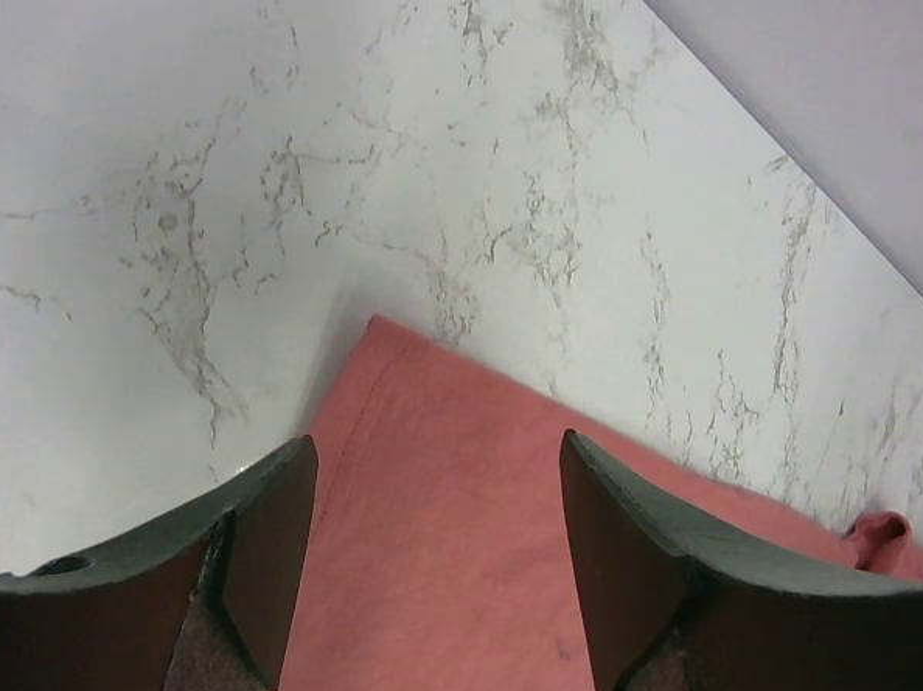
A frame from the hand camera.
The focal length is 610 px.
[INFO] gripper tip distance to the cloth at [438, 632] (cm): 11
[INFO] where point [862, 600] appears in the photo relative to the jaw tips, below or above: below
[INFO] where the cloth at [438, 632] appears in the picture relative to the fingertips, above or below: below
